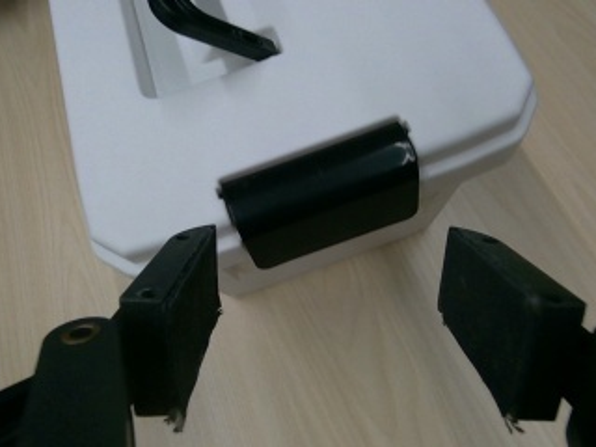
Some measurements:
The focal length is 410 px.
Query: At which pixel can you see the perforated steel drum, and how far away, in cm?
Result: Not in view
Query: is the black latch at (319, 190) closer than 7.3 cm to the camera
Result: No
